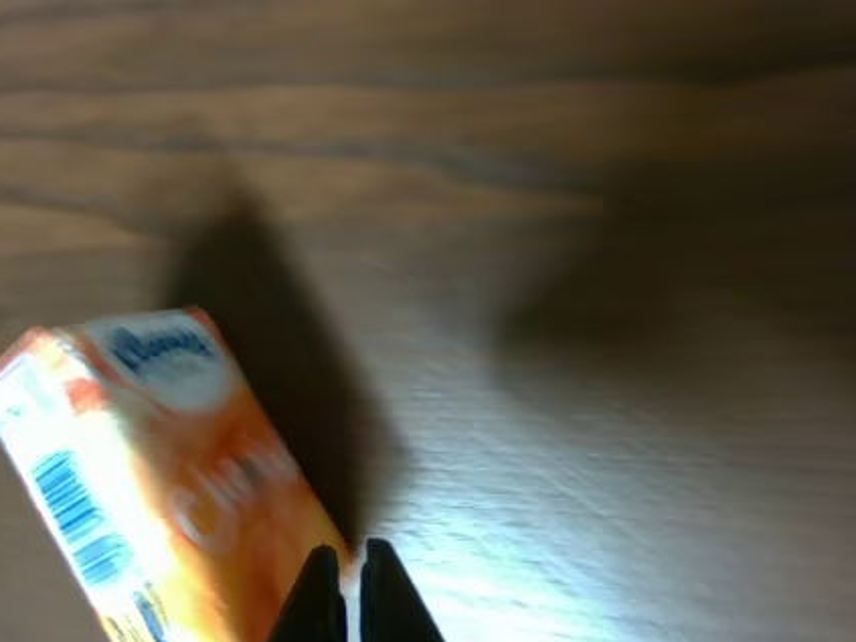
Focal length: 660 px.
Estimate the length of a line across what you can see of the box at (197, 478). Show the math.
Actual span ~ 5.1 cm
Edge pixels: (64, 557), (275, 433)
Span in the image = sqrt((275 - 64)**2 + (557 - 433)**2) = 245 px
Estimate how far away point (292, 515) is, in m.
0.139
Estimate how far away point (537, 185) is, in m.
0.126
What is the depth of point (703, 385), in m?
0.119
